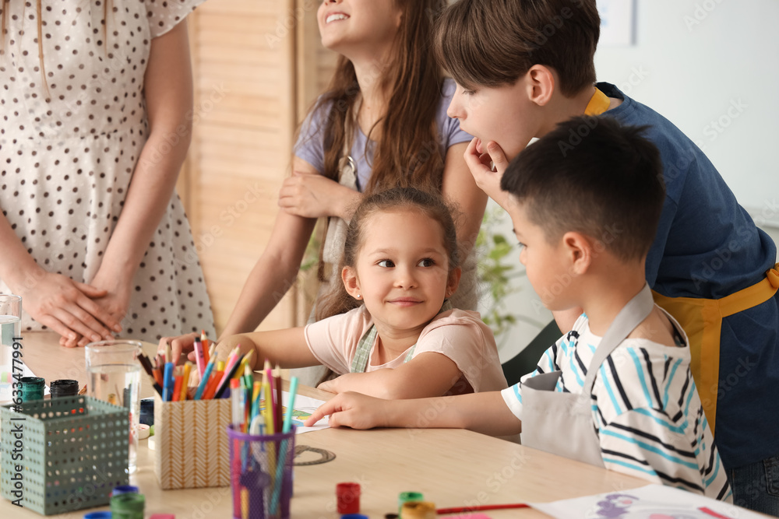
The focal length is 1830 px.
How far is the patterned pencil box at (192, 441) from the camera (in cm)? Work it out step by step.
Opposite edges: (192, 399), (192, 487)
Actual size parallel to the image plane: about 10.2 cm
Size in pixels = 487 - 399 = 88 px
Distance from the camera = focal length * actual size / size in pixels = 1830 * 10.2 / 88 = 212.1 cm
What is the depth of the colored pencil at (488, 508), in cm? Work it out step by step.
Opposite edges: (436, 511), (527, 504)
Actual size parallel to the image plane: about 10.3 cm
Size in pixels = sqrt((527 - 436)^2 + (511 - 504)^2) = 91 px
Distance from the camera = focal length * actual size / size in pixels = 1830 * 10.3 / 91 = 207.1 cm
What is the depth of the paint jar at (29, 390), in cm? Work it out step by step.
Opposite edges: (16, 386), (45, 386)
Actual size parallel to the image plane: about 3.6 cm
Size in pixels = 45 - 16 = 29 px
Distance from the camera = focal length * actual size / size in pixels = 1830 * 3.6 / 29 = 227.2 cm
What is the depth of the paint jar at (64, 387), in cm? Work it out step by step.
Opposite edges: (49, 389), (78, 386)
Actual size parallel to the image plane: about 3.7 cm
Size in pixels = sqrt((78 - 49)^2 + (389 - 386)^2) = 29 px
Distance from the camera = focal length * actual size / size in pixels = 1830 * 3.7 / 29 = 233.5 cm
